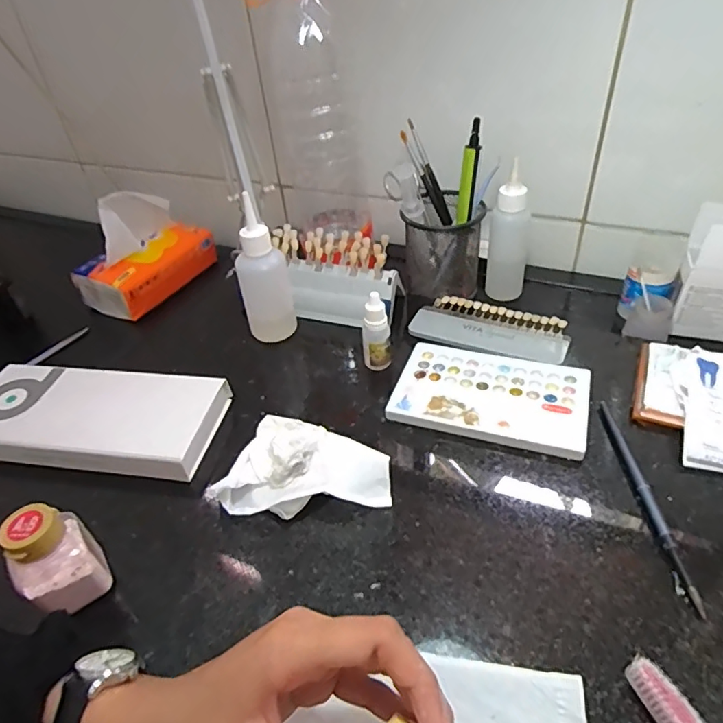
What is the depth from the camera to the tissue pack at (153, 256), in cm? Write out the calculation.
Opposite edges: (98, 215), (217, 258)
Actual size across the line of sight ≈ 17.6 cm
Apparent size = √((217 - 98)² + (258 - 215)²) = 127 px
Focal length ≈ 520 px
Depth = focal length × actual size / apparent size = 520 × 17.6 / 127 = 72.1 cm
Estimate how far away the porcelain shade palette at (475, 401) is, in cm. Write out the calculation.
Opposite edges: (395, 384), (589, 416)
Actual size across the line of sight ≈ 16.5 cm
Apparent size = √((589 - 395)² + (416 - 384)²) = 197 px
Depth = focal length × actual size / apparent size = 520 × 16.5 / 197 = 43.6 cm
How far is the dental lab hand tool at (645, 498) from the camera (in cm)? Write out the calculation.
Opposite edges: (601, 403), (699, 618)
Actual size across the line of sight ≈ 16.2 cm
Apparent size = √((699 - 601)² + (618 - 403)²) = 236 px
Depth = focal length × actual size / apparent size = 520 × 16.2 / 236 = 35.7 cm
